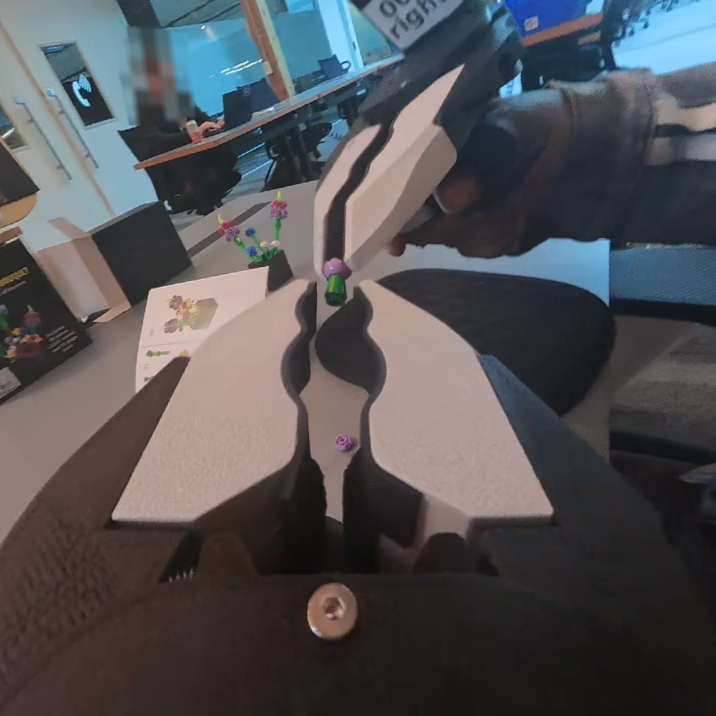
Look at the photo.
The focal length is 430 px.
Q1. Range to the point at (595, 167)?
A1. 0.213 m.

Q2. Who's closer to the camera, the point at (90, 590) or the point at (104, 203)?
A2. The point at (90, 590).

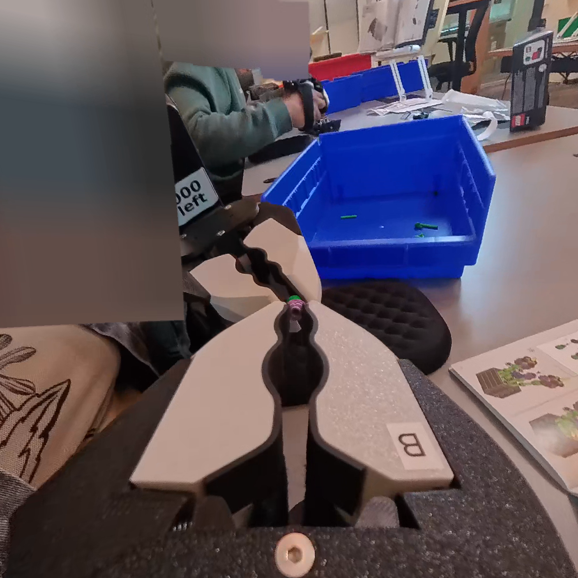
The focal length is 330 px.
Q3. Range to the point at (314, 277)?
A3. 0.170 m.

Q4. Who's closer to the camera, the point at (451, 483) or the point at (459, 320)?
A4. The point at (451, 483).

